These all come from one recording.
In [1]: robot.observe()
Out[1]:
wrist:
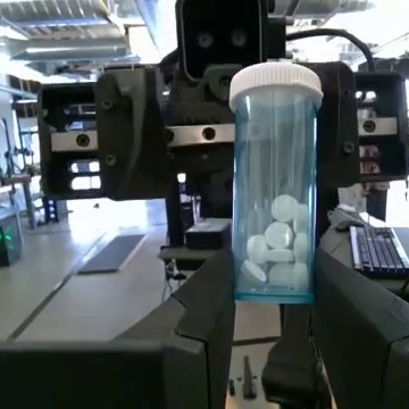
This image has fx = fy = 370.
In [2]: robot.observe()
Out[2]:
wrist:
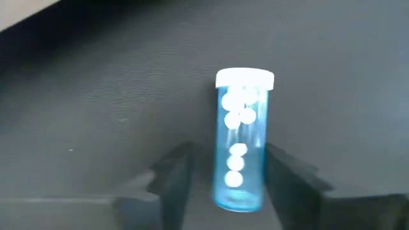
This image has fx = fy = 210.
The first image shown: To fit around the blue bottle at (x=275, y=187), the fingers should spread 1 inch.
